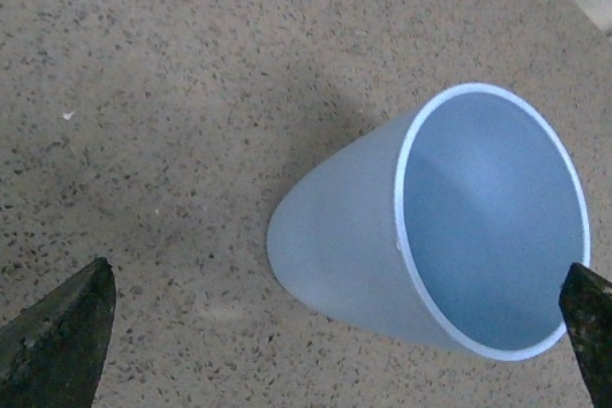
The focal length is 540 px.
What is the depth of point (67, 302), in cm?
8.5
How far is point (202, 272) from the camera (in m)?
0.21
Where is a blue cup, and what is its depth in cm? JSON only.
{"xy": [483, 255], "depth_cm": 19.2}
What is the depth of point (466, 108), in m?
0.16
